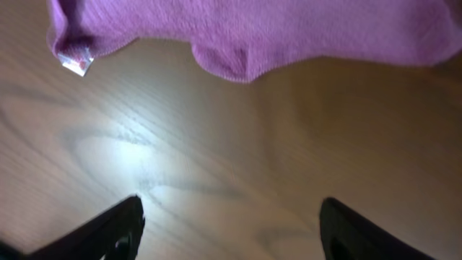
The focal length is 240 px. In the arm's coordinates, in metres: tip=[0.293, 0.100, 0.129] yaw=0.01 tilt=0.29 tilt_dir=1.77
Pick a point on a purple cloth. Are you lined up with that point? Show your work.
Purple cloth: at (250, 36)
Where the gripper would land: (237, 143)
Gap right in the picture ≈ 0.011 m
Gap up in the picture ≈ 0.098 m
Picture right, in the arm's axes = (cos(yaw), sin(yaw)) = (cos(0.01), sin(0.01)) = (1.000, 0.010)
Picture up, in the arm's axes = (-sin(yaw), cos(yaw)) = (-0.010, 1.000)
Move = gap right × picture right + gap up × picture up = 0.011 × (1.000, 0.010) + 0.098 × (-0.010, 1.000) = (0.010, 0.098) m
Target = tip + move = (0.293, 0.100) + (0.010, 0.098) = (0.303, 0.198) m
Distance to move = √(0.010² + 0.098²) = 0.099 m
Lined up (within 0.02 m)? 0.099 ≥ 0.02, so no
